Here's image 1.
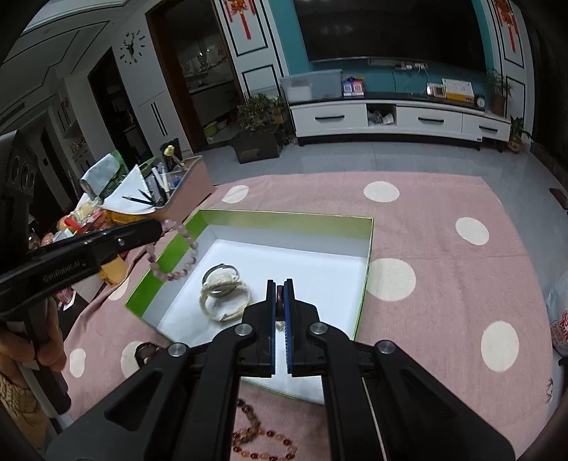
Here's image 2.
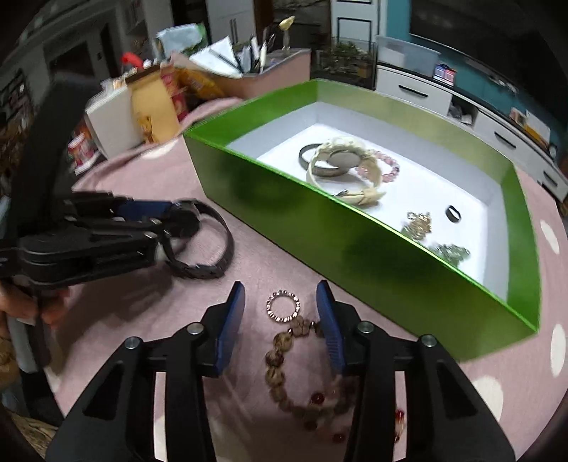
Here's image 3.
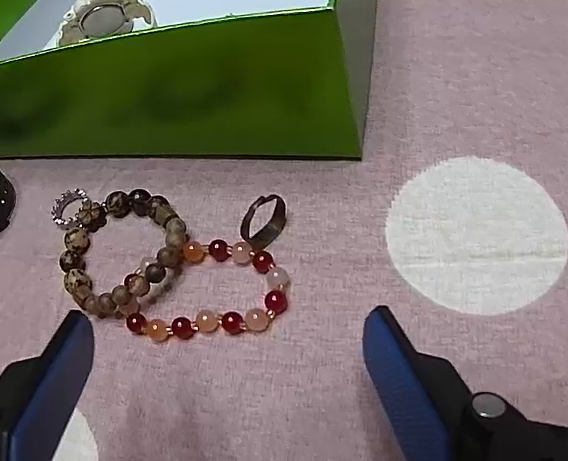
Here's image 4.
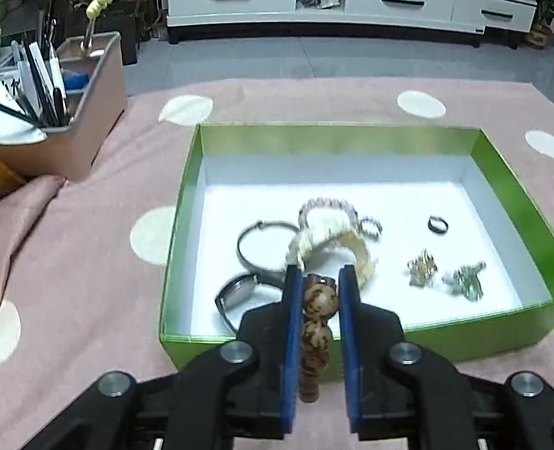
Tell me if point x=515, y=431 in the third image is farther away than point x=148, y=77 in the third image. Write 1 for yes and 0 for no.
0
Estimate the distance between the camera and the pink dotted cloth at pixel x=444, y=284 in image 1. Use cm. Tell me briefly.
22.1 centimetres or so.
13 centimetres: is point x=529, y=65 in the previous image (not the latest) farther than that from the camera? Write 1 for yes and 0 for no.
1
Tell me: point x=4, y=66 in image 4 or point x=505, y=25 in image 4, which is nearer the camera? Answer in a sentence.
Point x=4, y=66 in image 4 is closer.
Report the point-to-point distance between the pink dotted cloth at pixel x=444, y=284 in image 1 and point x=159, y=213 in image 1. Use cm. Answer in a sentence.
That's roughly 54.3 centimetres.
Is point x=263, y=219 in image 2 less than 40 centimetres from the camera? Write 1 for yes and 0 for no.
1
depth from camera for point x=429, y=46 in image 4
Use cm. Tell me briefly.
Close to 181.1 centimetres.
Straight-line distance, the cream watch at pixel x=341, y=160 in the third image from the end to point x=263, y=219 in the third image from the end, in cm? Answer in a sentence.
It comes to 9.6 centimetres.
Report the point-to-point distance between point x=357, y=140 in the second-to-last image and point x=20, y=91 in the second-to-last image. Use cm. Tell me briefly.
Estimated: 16.3 centimetres.
